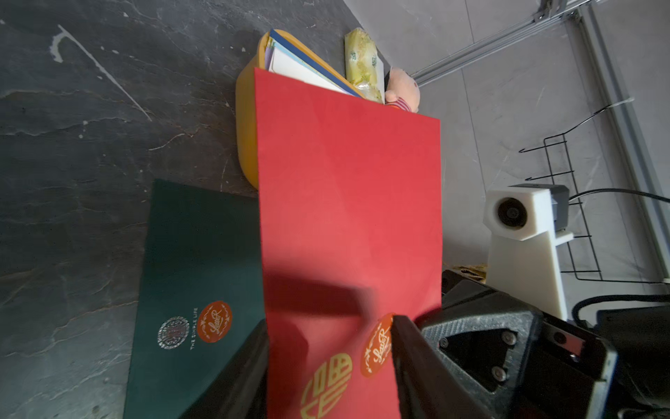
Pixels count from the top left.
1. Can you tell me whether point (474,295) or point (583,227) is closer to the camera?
Point (474,295)
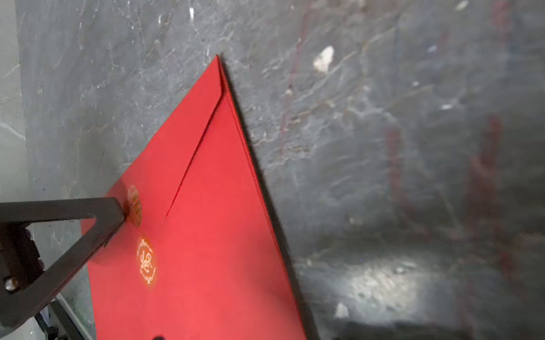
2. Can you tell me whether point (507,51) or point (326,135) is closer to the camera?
Point (507,51)
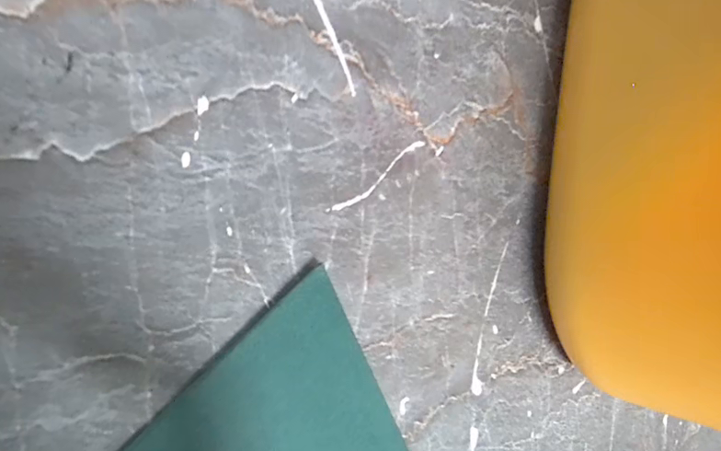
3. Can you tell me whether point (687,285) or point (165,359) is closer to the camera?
Point (165,359)
